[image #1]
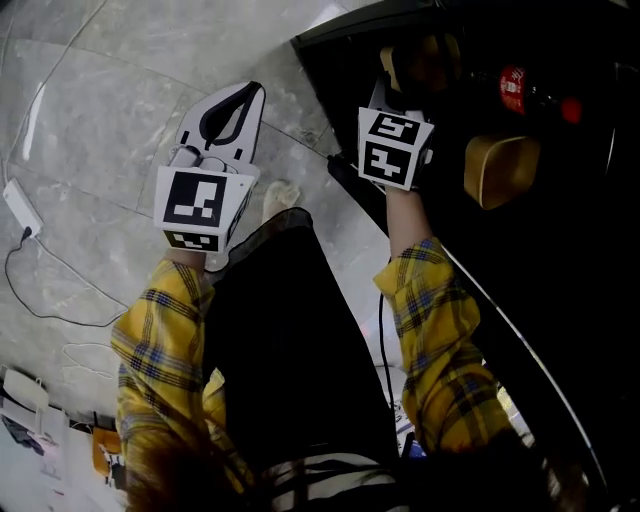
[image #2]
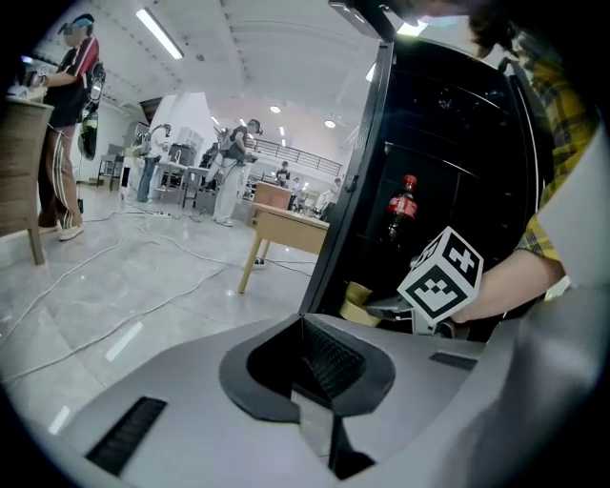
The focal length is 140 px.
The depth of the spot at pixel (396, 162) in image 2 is 0.263 metres.
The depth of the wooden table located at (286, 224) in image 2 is 0.595 metres.
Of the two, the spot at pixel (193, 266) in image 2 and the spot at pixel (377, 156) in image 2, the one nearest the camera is the spot at pixel (377, 156) in image 2.
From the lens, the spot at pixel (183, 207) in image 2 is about 2.138 metres away.
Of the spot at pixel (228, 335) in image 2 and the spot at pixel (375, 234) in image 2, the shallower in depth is the spot at pixel (228, 335) in image 2.
